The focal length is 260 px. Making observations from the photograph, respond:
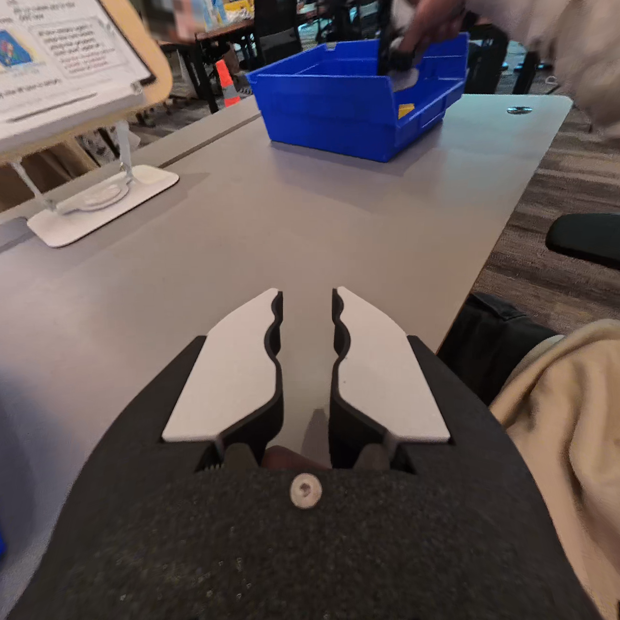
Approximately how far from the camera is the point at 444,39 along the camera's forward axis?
34.3 cm

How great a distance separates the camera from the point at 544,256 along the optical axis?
115.7 cm

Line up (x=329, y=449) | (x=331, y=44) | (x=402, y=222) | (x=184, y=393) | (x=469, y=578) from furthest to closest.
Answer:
(x=331, y=44), (x=402, y=222), (x=329, y=449), (x=184, y=393), (x=469, y=578)

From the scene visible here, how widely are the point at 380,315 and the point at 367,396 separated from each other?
1.60 inches

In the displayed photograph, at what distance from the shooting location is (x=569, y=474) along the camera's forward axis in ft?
0.650

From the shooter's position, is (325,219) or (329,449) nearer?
(329,449)

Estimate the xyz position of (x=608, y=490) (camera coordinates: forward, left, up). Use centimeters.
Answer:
(17.3, -19.9, -12.0)

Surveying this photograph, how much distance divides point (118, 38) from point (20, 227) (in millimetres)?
335

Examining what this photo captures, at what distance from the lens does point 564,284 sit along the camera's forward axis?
105.7 centimetres

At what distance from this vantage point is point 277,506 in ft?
0.154

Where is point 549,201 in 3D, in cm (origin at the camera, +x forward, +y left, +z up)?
(137.8, -126.7, 57.4)

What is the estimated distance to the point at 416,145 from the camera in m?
0.410

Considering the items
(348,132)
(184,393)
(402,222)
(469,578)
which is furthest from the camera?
(348,132)

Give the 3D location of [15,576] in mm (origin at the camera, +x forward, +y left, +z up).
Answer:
(148, 168, -152)

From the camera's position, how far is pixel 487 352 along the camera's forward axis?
330 millimetres

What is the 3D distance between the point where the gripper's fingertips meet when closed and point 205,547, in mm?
113

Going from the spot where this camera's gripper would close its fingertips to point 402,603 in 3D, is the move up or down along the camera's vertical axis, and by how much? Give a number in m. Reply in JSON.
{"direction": "down", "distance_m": 0.051}

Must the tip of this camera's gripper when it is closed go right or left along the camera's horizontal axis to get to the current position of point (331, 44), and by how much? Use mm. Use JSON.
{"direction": "right", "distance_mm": 45}

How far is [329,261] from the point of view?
0.904 ft

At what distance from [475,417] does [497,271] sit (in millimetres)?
1349

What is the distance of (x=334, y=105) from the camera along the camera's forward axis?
37.1 centimetres

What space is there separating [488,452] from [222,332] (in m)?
0.084

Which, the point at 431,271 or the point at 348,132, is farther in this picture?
the point at 348,132

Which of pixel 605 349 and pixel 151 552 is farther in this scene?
pixel 605 349

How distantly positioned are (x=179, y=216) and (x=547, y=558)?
449mm

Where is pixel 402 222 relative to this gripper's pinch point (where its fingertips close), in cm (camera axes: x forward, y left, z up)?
(15.3, -10.7, 9.0)

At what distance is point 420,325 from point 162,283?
0.891 feet
